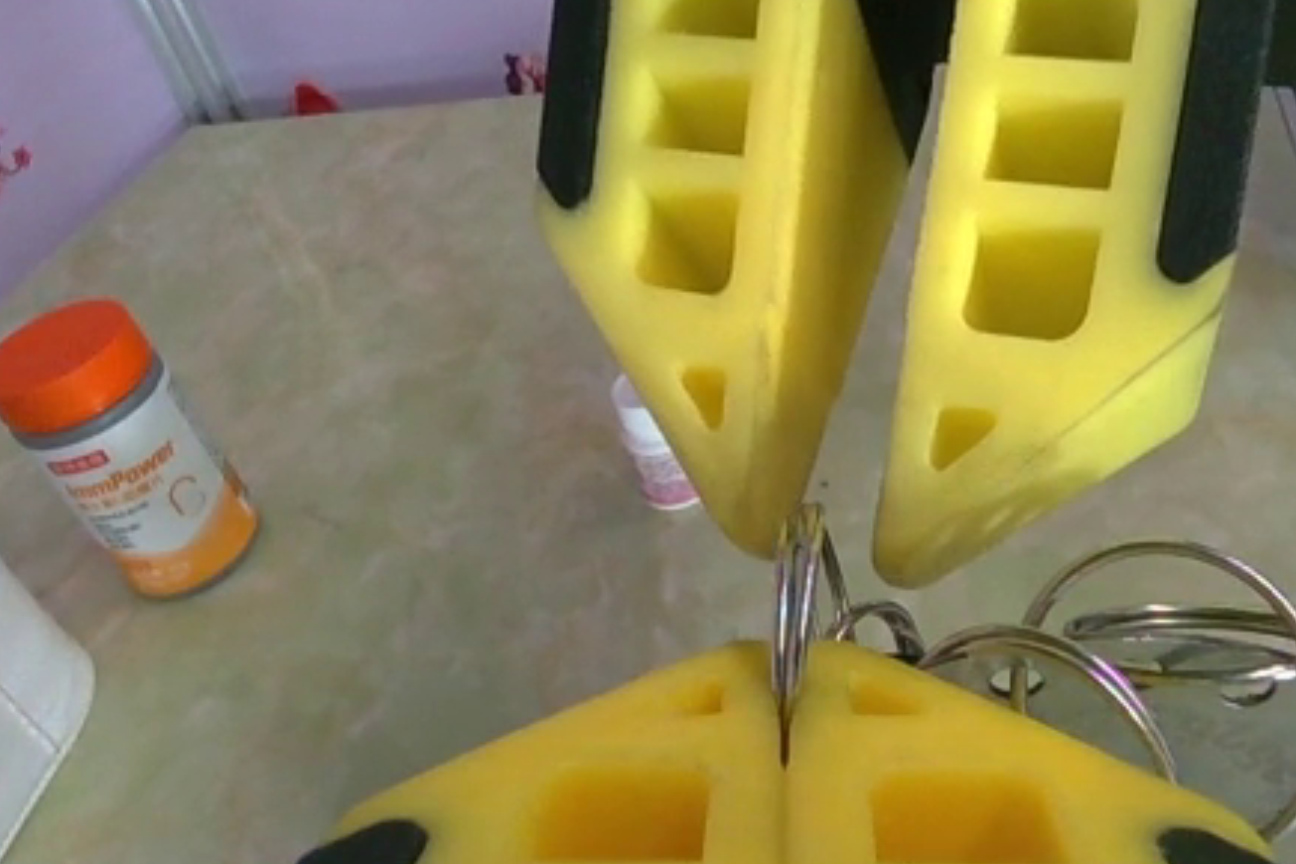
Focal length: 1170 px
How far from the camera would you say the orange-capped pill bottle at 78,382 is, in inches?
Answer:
I'd say 15.3 in.
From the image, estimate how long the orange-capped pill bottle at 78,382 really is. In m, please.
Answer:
Somewhere around 0.115 m.
